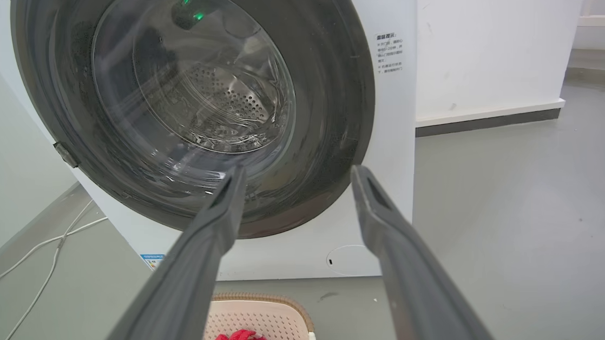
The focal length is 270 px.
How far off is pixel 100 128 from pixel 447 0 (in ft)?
3.127

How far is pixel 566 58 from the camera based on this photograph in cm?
84.5

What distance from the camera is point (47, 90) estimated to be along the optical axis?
36.0 cm

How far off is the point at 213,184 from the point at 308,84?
0.804 feet

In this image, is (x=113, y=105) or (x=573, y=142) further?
(x=573, y=142)

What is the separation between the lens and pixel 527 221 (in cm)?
66.2

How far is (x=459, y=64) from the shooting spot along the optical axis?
88.8 cm

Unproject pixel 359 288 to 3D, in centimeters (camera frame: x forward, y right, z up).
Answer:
(61.9, 12.7, -26.8)

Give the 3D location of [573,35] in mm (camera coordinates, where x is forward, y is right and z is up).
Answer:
(803, 857, 423)

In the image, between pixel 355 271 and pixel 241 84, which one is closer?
pixel 241 84

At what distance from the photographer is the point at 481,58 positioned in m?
0.872

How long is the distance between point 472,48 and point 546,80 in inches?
11.79

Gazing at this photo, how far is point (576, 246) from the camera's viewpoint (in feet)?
1.909

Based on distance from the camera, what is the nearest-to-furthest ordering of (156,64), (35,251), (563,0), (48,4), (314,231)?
1. (48,4)
2. (156,64)
3. (314,231)
4. (563,0)
5. (35,251)

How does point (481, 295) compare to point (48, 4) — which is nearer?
point (48, 4)

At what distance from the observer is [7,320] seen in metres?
0.730

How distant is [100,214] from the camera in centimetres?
109.7

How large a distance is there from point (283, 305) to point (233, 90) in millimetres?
371

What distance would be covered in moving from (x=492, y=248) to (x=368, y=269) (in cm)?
30.0

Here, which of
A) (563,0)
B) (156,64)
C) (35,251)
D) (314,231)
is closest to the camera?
(156,64)

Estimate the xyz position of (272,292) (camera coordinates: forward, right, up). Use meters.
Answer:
(0.648, -0.073, -0.291)

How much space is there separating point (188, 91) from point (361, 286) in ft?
1.780

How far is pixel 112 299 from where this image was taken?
73.6 centimetres
